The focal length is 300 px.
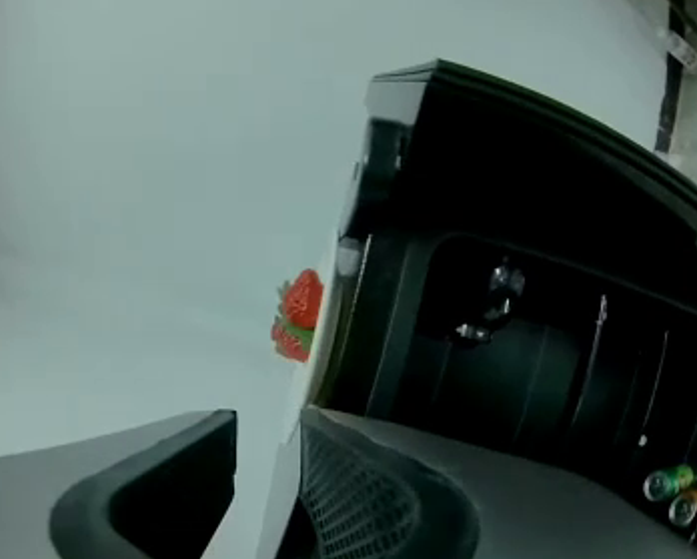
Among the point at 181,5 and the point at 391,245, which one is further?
the point at 181,5

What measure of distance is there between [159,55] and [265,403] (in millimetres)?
1037

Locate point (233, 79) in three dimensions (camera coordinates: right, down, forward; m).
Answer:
(-0.259, -0.495, 0.612)

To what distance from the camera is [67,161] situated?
0.65m

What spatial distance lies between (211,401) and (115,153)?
0.80 meters

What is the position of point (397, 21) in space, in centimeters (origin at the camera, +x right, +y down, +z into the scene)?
(14.5, -58.6, 57.9)

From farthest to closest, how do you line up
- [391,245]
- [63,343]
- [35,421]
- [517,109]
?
[63,343] > [35,421] > [391,245] > [517,109]

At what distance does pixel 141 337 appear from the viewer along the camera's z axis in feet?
2.95

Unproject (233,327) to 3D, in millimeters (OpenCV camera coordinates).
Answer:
(-356, 156, 894)

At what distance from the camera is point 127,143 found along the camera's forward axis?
650 mm

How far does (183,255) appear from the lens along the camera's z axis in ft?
2.60

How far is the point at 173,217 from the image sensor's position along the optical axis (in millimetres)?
745

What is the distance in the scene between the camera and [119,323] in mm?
882

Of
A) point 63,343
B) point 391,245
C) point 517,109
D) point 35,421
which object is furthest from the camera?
point 63,343

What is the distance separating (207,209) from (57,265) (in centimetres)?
70.6

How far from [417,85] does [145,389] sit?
962mm

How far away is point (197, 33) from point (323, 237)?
62.9 cm

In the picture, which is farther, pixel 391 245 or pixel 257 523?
pixel 257 523

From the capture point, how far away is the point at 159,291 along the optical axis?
83.9 cm

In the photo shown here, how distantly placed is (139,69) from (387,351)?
0.92 metres

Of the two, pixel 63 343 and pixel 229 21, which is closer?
pixel 229 21

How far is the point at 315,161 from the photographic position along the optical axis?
70.8 cm

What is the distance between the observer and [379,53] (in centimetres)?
60.9
